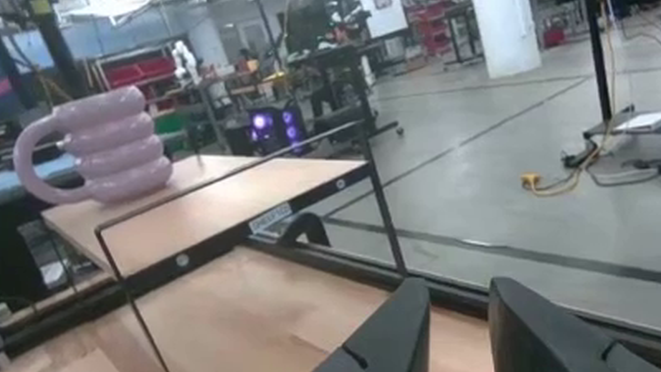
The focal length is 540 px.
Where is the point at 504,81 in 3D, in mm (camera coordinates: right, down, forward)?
(1781, -1065, 5326)

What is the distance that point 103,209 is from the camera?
1.887 feet

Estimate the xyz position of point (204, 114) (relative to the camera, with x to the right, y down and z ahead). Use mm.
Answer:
(-1105, -632, 5028)

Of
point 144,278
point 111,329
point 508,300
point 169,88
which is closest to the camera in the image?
point 508,300

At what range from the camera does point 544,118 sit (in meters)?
4.26

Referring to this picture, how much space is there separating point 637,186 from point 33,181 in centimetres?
281.9

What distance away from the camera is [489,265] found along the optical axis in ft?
7.65

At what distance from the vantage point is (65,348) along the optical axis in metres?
0.66

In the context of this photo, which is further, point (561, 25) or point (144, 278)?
point (561, 25)

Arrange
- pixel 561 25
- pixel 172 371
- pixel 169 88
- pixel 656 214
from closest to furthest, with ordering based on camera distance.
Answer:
pixel 172 371, pixel 656 214, pixel 169 88, pixel 561 25

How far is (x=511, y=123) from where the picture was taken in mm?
4457

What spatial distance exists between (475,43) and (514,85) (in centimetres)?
71.8

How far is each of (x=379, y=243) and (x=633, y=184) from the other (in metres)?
1.41

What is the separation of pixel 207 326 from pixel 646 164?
2.97 meters

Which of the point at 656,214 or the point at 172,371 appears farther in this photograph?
the point at 656,214

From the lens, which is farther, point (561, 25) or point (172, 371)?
point (561, 25)

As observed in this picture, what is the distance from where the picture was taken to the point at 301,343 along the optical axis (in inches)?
19.75

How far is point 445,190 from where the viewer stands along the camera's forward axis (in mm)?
3446

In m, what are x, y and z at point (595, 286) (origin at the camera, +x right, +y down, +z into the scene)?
(1.002, 0.381, 1.903)

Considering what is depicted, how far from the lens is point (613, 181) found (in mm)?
2776

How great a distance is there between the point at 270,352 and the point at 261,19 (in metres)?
4.96

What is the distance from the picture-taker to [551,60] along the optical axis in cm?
548.3

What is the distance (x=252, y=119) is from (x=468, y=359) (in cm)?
468.8
